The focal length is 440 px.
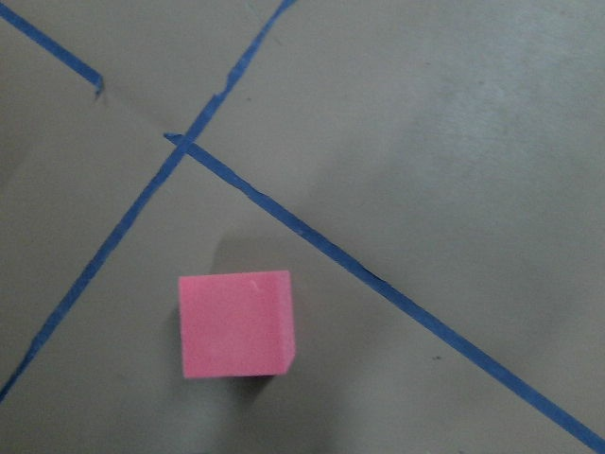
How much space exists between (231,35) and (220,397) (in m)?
0.274

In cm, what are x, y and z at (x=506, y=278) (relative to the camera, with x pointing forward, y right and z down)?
(30.6, 14.2, 3.7)

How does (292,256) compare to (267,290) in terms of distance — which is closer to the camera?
(267,290)

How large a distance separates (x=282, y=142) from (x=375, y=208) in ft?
0.282

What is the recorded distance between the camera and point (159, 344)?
32.5cm

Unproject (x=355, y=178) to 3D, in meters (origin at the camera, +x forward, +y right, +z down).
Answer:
(0.322, 0.038, -0.035)

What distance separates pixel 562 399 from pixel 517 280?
0.085 m

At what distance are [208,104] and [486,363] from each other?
0.278 metres

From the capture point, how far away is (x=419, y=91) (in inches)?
12.72

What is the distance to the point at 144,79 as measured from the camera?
34.4 centimetres

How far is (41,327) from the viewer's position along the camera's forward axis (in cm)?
33.4

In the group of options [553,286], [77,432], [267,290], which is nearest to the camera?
[267,290]

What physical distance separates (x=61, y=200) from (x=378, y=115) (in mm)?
253

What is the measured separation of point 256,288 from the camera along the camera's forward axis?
26.3 cm

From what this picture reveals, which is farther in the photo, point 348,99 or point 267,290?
point 348,99

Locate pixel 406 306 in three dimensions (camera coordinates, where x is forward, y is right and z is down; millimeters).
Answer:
(311, 73, 58)

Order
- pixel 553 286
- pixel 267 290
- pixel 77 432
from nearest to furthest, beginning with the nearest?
pixel 267 290 < pixel 553 286 < pixel 77 432

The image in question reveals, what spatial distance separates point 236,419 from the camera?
315 mm

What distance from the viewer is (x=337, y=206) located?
0.322 meters

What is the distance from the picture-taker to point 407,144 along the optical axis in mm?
321

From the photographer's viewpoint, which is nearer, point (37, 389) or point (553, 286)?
point (553, 286)

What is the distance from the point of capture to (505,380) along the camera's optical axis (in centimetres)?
30.1

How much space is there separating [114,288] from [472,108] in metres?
0.298
